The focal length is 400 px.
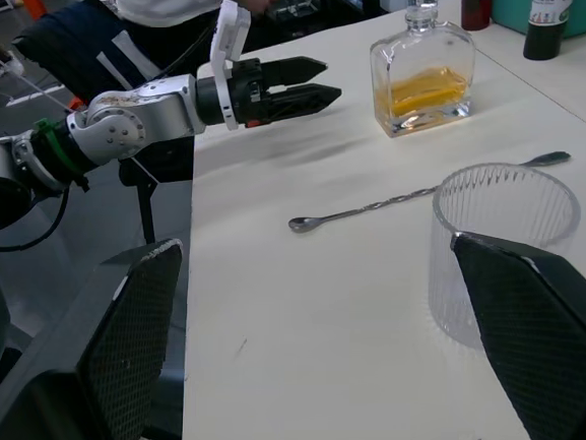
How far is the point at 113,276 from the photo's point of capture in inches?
2.69

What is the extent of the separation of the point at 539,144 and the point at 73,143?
0.443m

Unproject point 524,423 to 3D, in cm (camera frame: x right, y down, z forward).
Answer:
(4.5, 3.9, 7.7)

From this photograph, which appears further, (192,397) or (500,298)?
(192,397)

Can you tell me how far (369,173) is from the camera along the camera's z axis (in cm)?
39.2

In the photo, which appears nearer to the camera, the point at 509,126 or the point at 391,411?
the point at 391,411

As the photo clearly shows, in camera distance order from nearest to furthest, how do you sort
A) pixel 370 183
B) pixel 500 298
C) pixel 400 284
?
1. pixel 500 298
2. pixel 400 284
3. pixel 370 183

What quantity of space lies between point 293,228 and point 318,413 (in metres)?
0.160

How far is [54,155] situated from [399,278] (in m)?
0.340

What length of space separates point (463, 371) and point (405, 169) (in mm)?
202

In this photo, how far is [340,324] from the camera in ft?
0.911

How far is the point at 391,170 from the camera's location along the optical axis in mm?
390

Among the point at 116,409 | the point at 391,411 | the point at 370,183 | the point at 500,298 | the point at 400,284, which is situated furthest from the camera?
the point at 370,183

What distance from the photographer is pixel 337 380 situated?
250 millimetres

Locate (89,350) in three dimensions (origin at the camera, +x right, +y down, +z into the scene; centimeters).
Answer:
(-2.9, 1.9, 5.6)

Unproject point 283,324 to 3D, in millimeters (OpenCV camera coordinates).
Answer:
(-7, 75, 285)

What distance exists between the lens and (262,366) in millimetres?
265

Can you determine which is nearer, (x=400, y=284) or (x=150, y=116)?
(x=400, y=284)

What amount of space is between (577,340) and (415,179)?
322mm

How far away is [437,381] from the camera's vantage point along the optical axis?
0.785 ft

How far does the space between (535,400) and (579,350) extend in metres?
0.017

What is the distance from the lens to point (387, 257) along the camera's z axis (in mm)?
312

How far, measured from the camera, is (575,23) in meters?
0.479
